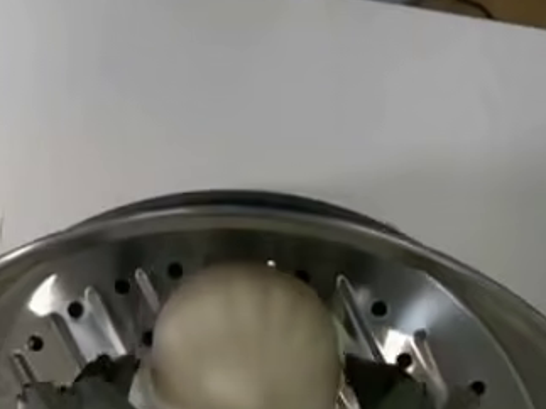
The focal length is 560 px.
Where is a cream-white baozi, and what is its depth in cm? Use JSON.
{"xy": [240, 342], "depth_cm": 22.4}
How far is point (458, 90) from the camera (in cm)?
36.7
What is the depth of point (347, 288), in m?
0.23
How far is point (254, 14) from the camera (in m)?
0.36
